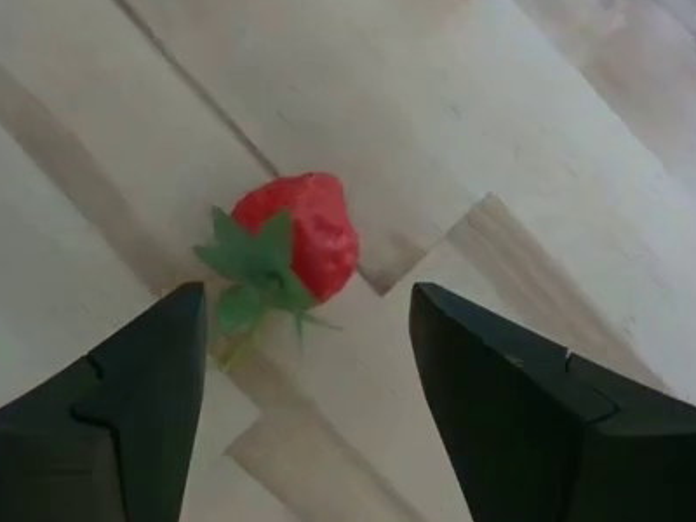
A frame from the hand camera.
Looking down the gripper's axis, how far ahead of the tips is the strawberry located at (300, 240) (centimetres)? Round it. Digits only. 2
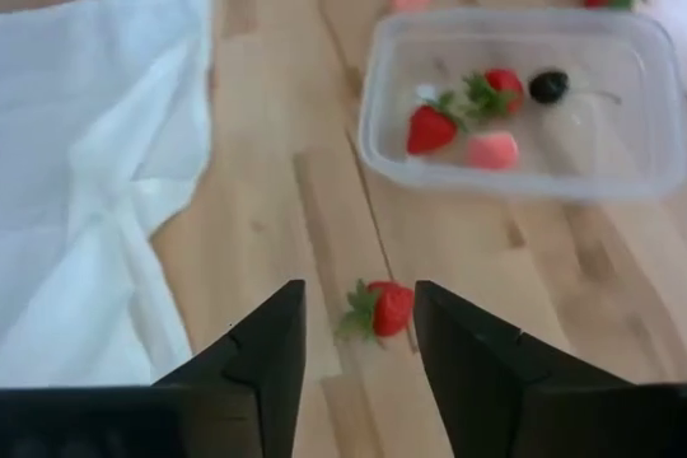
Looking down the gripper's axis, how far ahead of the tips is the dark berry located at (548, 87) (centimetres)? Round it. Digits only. 19
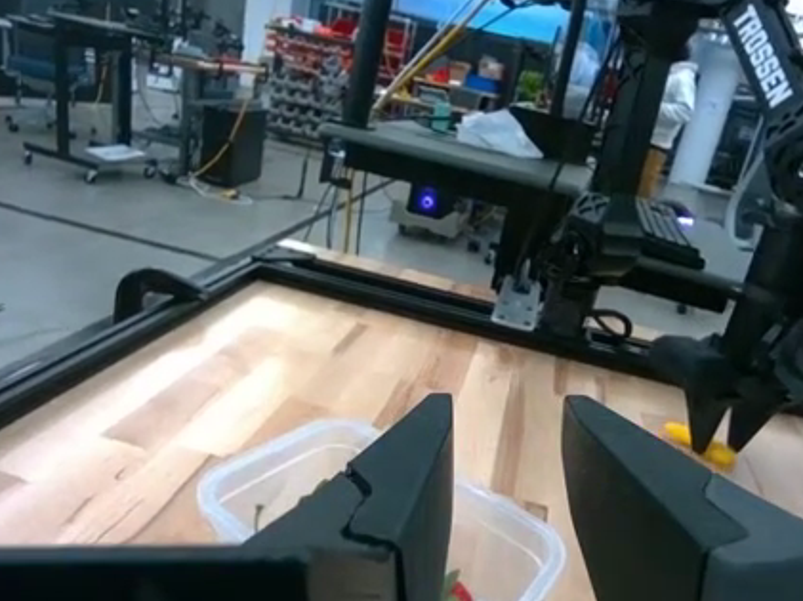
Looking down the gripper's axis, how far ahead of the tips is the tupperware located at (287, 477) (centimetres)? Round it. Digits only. 20
